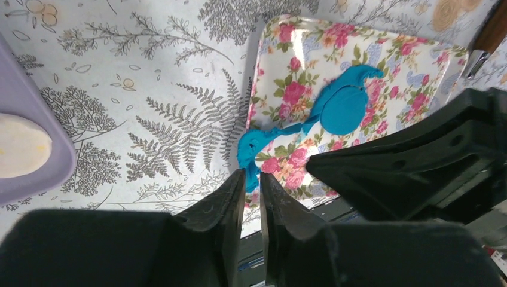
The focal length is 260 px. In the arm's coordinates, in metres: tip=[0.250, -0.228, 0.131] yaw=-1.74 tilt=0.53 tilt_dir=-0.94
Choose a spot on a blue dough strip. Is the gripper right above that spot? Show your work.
Blue dough strip: pixel (251, 146)
Spot straight below the gripper: (204, 109)
Error right in the image ≈ 0.040 m
Error up in the image ≈ -0.040 m
Image right, in the arm's axes = (cos(yaw), sin(yaw)) = (cos(-1.74), sin(-1.74)) = (-0.168, -0.986)
Image up, in the arm's axes = (-sin(yaw), cos(yaw)) = (0.986, -0.168)
Move = error right · image right + error up · image up = 0.040 · (-0.168, -0.986) + (-0.040) · (0.986, -0.168) = (-0.046, -0.033) m
Goal = tip + move = (0.250, -0.228) + (-0.046, -0.033) = (0.204, -0.261) m
Distance to move = √((-0.046)² + (-0.033)²) = 0.057 m
Lined up (within 0.02 m)? 0.057 ≥ 0.02, so no
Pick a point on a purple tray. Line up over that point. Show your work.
Purple tray: pixel (57, 155)
Spot straight below the gripper: (204, 109)
Error right in the image ≈ -0.127 m
Error up in the image ≈ -0.022 m
Image right, in the arm's axes = (cos(yaw), sin(yaw)) = (cos(-1.74), sin(-1.74)) = (-0.168, -0.986)
Image up, in the arm's axes = (-sin(yaw), cos(yaw)) = (0.986, -0.168)
Move = error right · image right + error up · image up = -0.127 · (-0.168, -0.986) + (-0.022) · (0.986, -0.168) = (0.000, 0.129) m
Goal = tip + move = (0.250, -0.228) + (0.000, 0.129) = (0.250, -0.099) m
Distance to move = √(0.000² + 0.129²) = 0.129 m
Lined up before moving (within 0.02 m)? 0.129 ≥ 0.02, so no
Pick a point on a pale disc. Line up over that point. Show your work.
Pale disc: pixel (18, 146)
Spot straight below the gripper: (204, 109)
Error right in the image ≈ -0.149 m
Error up in the image ≈ -0.008 m
Image right, in the arm's axes = (cos(yaw), sin(yaw)) = (cos(-1.74), sin(-1.74)) = (-0.168, -0.986)
Image up, in the arm's axes = (-sin(yaw), cos(yaw)) = (0.986, -0.168)
Move = error right · image right + error up · image up = -0.149 · (-0.168, -0.986) + (-0.008) · (0.986, -0.168) = (0.017, 0.148) m
Goal = tip + move = (0.250, -0.228) + (0.017, 0.148) = (0.267, -0.080) m
Distance to move = √(0.017² + 0.148²) = 0.149 m
Lined up before moving (within 0.02 m)? 0.149 ≥ 0.02, so no
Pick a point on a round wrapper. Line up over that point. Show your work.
Round wrapper: pixel (344, 107)
Spot straight below the gripper: (204, 109)
Error right in the image ≈ 0.162 m
Error up in the image ≈ -0.018 m
Image right, in the arm's axes = (cos(yaw), sin(yaw)) = (cos(-1.74), sin(-1.74)) = (-0.168, -0.986)
Image up, in the arm's axes = (-sin(yaw), cos(yaw)) = (0.986, -0.168)
Move = error right · image right + error up · image up = 0.162 · (-0.168, -0.986) + (-0.018) · (0.986, -0.168) = (-0.045, -0.157) m
Goal = tip + move = (0.250, -0.228) + (-0.045, -0.157) = (0.205, -0.385) m
Distance to move = √((-0.045)² + (-0.157)²) = 0.163 m
Lined up before moving (within 0.02 m)? 0.163 ≥ 0.02, so no
